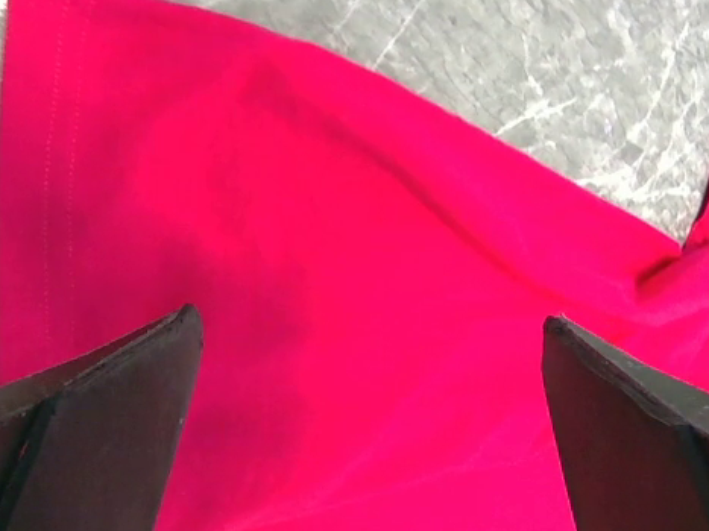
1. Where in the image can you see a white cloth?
I can't find the white cloth in this picture.
2. Give the pixel coordinates of a red cloth.
[366, 267]
